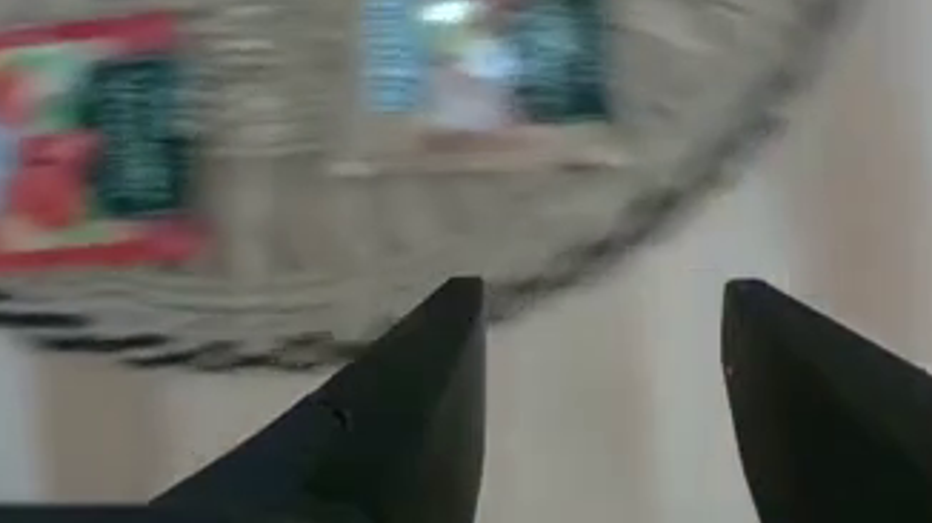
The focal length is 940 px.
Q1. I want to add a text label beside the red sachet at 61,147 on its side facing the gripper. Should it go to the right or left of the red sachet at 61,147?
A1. right

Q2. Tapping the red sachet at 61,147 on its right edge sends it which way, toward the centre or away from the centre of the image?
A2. away from the centre

